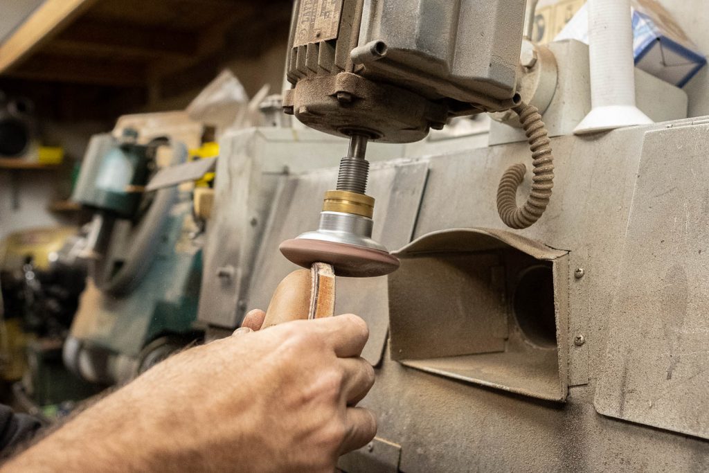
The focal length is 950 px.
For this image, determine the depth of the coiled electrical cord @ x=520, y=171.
Approx. 0.780 m
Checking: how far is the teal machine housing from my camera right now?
Approx. 1.434 m
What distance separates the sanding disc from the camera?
Approx. 0.684 m
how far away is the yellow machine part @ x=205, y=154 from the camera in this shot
Approx. 1.370 m
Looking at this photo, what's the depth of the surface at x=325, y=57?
Approx. 0.718 m
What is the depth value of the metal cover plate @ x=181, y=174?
Approx. 1.186 m
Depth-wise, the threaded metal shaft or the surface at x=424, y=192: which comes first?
The threaded metal shaft
